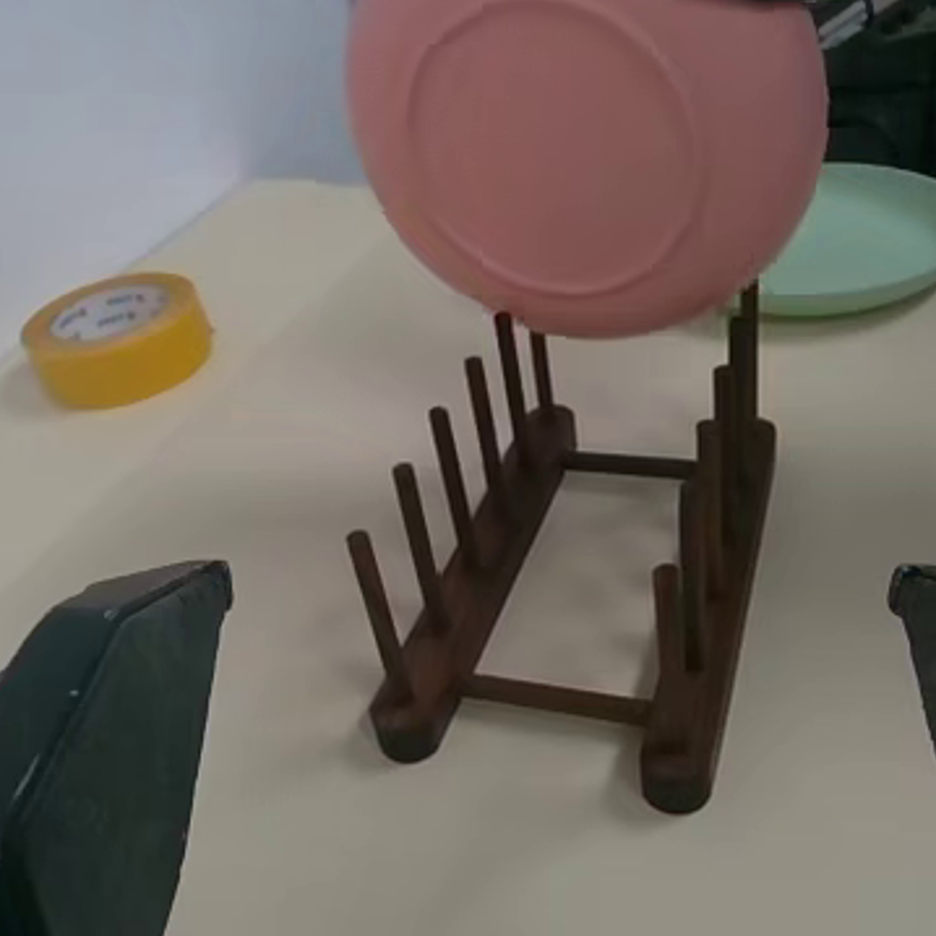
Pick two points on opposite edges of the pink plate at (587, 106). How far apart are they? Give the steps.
Real size ≈ 16.0 cm
Edges: (350, 106), (825, 106)
Size in pixels = 825 − 350 = 475 px
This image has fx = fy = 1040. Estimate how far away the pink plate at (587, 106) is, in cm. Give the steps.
Depth = focal length × real size / size in pixels = 1040 × 16.0 / 475 = 35.0 cm
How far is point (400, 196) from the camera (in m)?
0.38
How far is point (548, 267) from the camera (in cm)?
37.7
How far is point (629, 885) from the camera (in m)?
0.30
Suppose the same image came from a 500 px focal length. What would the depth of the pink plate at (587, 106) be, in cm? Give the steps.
Depth = focal length × real size / size in pixels = 500 × 16.0 / 475 = 16.8 cm
